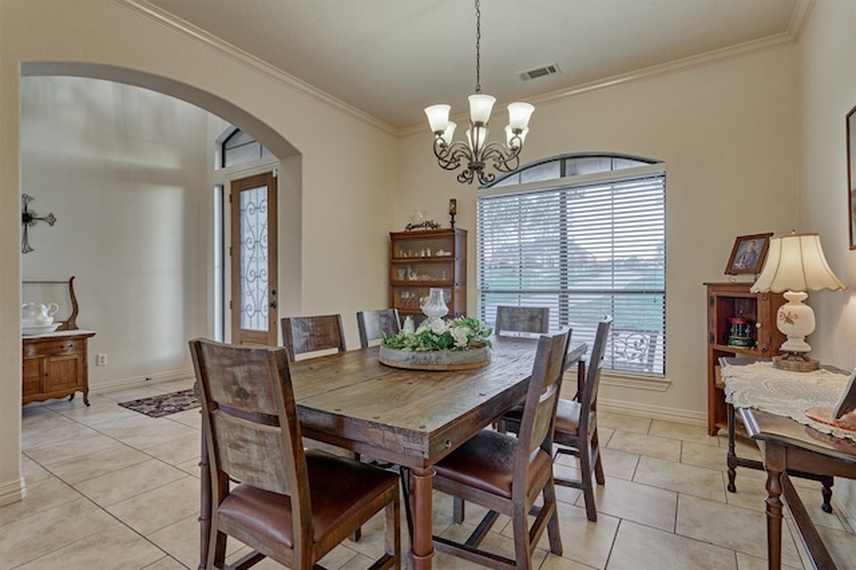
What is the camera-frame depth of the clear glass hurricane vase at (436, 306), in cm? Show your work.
Edge pixels: (433, 287), (433, 320)
True span across the view ≈ 18.4 cm
Span in pixels = 320 - 287 = 33 px
Focal length ≈ 430 px
Distance = focal length * true span / span in pixels = 430 * 18.4 / 33 = 239.8 cm
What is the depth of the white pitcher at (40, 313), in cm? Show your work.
Edge pixels: (21, 310), (58, 310)
True span across the view ≈ 33.4 cm
Span in pixels = 58 - 21 = 37 px
Distance = focal length * true span / span in pixels = 430 * 33.4 / 37 = 388.2 cm
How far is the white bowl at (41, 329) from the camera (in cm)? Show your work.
Edge pixels: (21, 328), (60, 323)
True span across the view ≈ 35.3 cm
Span in pixels = sqrt((60 - 21)^2 + (328 - 323)^2) = 39 px
Distance = focal length * true span / span in pixels = 430 * 35.3 / 39 = 389.2 cm
